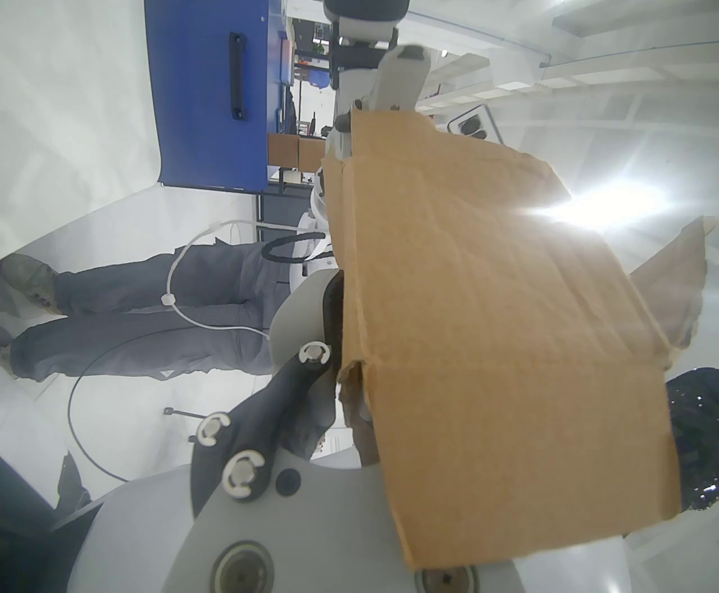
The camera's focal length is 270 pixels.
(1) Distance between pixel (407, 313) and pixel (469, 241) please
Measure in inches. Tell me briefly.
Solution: Best guess: 1.5 inches.
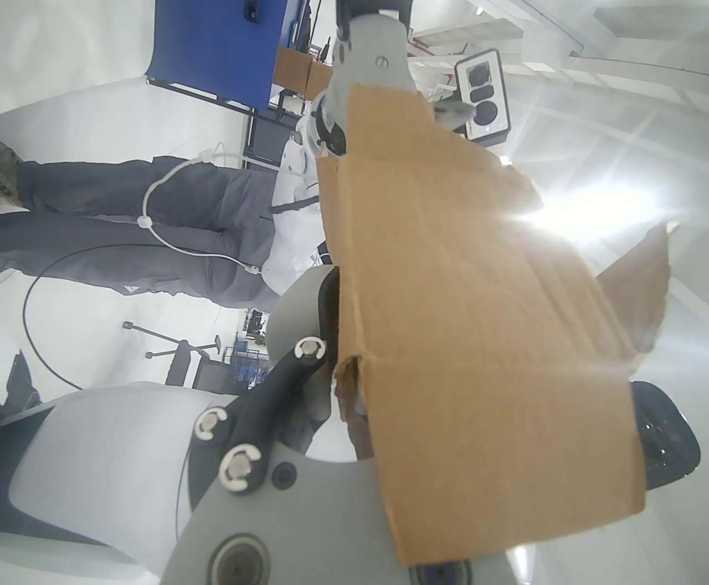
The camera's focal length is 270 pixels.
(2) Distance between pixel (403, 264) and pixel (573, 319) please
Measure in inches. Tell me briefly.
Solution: Best guess: 2.2 inches.
